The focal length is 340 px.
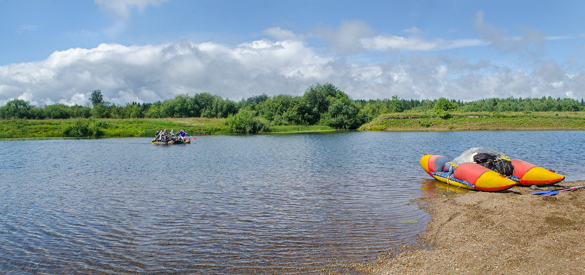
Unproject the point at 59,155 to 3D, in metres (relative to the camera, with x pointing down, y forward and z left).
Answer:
(1.64, 30.87, 21.79)

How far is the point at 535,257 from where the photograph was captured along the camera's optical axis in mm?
6692

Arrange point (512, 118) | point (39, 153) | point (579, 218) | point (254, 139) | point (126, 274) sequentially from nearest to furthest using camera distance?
point (126, 274), point (579, 218), point (39, 153), point (254, 139), point (512, 118)

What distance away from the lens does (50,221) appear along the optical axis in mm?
10534

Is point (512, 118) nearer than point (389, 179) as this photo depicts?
No

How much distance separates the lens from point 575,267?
6.11 m

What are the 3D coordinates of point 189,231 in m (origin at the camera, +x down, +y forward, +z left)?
(2.64, 9.37, 2.90)

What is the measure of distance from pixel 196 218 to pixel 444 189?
10420 millimetres

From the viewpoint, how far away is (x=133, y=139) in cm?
5525

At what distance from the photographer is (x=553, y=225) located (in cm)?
856

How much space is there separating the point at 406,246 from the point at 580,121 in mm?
79598

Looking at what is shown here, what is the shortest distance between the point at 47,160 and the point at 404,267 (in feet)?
98.9

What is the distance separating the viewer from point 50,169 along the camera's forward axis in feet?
72.2

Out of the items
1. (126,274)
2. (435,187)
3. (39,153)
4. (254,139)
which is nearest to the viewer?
(126,274)

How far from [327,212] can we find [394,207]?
2.34 metres

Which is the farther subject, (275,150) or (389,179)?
(275,150)

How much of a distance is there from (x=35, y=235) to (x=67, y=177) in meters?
11.0

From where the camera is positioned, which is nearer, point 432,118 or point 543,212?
point 543,212

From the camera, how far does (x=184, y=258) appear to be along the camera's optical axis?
747cm

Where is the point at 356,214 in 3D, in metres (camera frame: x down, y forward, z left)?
(2.45, 10.88, -2.04)

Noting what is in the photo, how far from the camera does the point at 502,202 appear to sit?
11.2 m

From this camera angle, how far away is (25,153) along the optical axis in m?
32.1

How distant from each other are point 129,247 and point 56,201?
7332 mm
